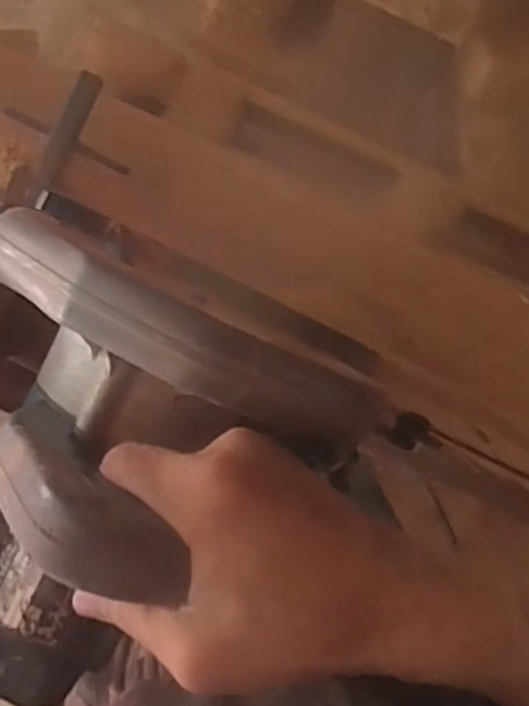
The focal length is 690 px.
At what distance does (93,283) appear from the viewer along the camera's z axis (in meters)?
0.27

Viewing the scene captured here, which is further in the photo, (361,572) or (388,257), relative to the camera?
(388,257)

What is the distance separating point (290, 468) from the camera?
0.26 m

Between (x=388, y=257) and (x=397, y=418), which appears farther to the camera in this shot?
(x=388, y=257)

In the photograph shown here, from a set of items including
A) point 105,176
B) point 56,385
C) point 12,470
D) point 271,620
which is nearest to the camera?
point 271,620

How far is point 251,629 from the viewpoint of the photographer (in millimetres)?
242

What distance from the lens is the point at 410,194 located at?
20.19 inches

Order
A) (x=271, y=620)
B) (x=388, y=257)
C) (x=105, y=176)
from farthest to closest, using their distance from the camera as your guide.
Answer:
(x=388, y=257)
(x=105, y=176)
(x=271, y=620)

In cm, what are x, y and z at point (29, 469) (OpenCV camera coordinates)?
(-8.9, 4.4, 26.2)

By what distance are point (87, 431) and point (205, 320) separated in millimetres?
85

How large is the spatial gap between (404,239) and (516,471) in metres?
0.17

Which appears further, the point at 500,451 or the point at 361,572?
the point at 500,451

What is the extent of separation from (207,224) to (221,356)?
19.6 cm

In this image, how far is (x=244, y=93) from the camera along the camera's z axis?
521 mm

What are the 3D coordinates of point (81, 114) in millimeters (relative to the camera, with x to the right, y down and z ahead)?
(-105, -137, 394)

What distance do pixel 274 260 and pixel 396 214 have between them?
108 mm

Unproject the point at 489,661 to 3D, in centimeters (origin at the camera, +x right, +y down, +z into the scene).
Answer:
(8.2, 11.3, 25.6)

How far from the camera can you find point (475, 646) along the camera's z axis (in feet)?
0.84

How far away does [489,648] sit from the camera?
0.840 feet

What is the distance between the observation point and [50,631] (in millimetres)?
328

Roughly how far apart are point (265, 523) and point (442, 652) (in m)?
0.08

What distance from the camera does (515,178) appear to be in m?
0.55

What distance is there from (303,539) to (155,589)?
0.06 m
